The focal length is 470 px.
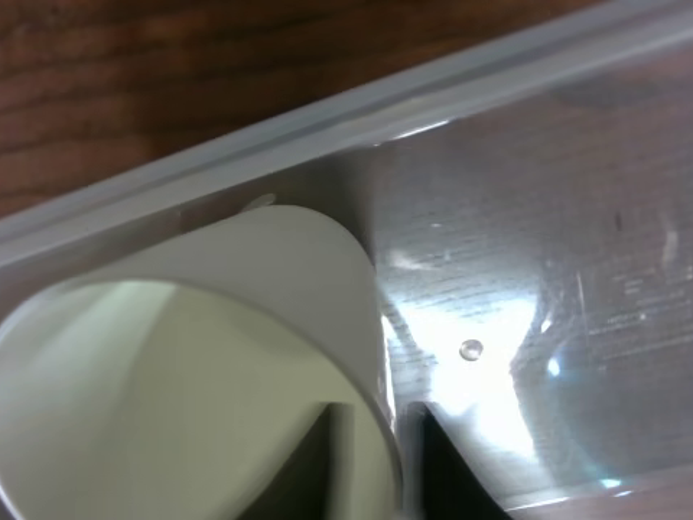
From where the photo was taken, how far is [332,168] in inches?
5.86

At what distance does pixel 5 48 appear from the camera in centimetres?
14.7

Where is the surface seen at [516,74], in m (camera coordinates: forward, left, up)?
(0.134, -0.049, 0.054)

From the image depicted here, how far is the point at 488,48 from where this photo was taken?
13.2 cm

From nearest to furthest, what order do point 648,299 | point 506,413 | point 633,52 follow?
1. point 633,52
2. point 648,299
3. point 506,413

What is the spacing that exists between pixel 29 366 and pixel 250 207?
2.99 inches

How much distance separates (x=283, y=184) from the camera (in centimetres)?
15.3

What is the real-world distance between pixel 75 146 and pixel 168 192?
33mm

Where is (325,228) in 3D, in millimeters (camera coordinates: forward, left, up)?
(149, 6, 10)

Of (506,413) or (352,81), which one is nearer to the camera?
(352,81)

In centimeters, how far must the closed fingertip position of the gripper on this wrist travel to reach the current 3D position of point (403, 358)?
7.7

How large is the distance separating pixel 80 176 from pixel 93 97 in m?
0.03

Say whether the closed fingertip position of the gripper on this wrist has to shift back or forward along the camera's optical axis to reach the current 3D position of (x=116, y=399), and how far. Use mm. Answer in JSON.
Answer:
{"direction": "forward", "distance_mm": 28}

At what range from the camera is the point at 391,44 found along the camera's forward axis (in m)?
0.14

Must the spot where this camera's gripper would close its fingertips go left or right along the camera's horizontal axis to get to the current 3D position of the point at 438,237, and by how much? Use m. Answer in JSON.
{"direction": "right", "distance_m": 0.027}

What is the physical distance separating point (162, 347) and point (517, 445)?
13.6 cm

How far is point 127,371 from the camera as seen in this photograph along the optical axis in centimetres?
12.8

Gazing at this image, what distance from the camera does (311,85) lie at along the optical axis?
0.14 metres

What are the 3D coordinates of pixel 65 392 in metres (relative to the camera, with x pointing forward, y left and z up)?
(0.112, 0.065, -0.031)

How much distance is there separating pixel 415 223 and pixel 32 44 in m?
0.13

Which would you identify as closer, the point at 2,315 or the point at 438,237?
the point at 438,237

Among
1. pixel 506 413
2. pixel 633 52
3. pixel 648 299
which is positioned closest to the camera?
pixel 633 52

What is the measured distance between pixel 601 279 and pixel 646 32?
0.07 m

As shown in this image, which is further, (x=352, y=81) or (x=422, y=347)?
(x=422, y=347)

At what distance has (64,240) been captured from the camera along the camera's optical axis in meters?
0.17

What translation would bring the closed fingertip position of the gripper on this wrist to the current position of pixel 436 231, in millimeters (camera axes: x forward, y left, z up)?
(58, -26, 43)

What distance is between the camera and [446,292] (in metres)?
0.16
